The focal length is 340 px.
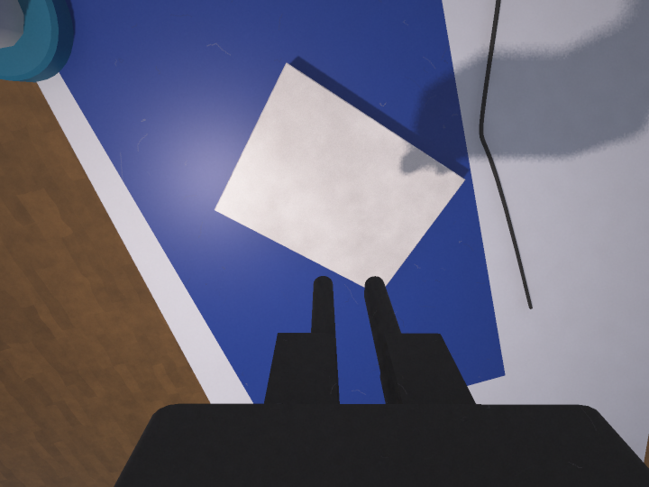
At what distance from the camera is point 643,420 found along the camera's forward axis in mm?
459

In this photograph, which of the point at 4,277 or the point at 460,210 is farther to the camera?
the point at 4,277

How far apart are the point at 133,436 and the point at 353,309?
191.0 cm

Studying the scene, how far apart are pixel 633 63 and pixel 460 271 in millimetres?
228

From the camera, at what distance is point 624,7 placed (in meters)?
0.27

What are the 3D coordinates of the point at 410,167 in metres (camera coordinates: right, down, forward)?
(0.074, -0.065, 0.290)

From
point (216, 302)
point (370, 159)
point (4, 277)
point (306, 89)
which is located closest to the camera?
point (306, 89)

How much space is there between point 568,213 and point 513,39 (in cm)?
17.4

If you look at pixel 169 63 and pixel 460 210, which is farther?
pixel 460 210

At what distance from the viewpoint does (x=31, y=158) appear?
117.5 centimetres

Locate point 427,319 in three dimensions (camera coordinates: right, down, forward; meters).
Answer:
(0.116, 0.086, 0.381)

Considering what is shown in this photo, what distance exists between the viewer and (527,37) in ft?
0.90

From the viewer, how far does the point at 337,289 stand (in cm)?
36.1

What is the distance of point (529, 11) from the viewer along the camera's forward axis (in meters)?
0.27

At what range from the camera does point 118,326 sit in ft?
4.78

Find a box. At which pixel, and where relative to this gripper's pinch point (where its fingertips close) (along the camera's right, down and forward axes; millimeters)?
(334, 183), offset (-2, -74, 132)

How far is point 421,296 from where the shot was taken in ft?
1.21

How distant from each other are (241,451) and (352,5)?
0.30 metres
